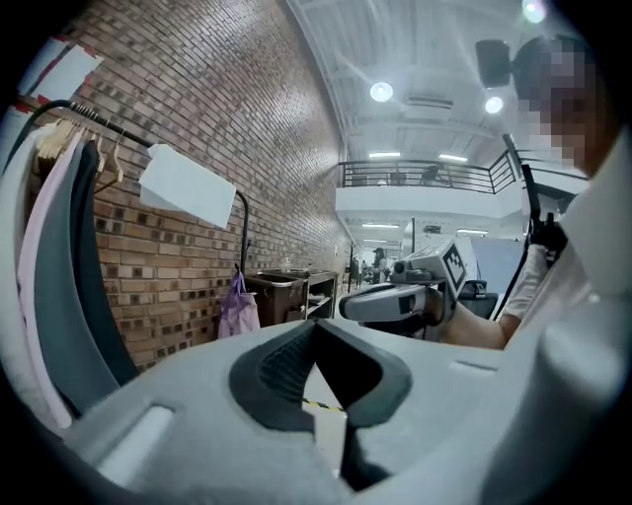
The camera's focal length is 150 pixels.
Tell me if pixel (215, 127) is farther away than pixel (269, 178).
no
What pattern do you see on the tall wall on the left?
Brickwork in mixed brown tones
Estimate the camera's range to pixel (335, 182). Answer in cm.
about 353 cm
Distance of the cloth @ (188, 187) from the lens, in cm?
about 45 cm
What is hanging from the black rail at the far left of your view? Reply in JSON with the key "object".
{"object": "clothes on hangers"}
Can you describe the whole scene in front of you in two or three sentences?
I'm in a large, bright indoor space with a tall wall on the left, a high white ceiling with lights, and an upper level with railings in the background. A rack of hanging clothes stands on the left, with a purple bag further back near some dark furniture. On the right, a person with a blurred face is beside another gripper-like device.
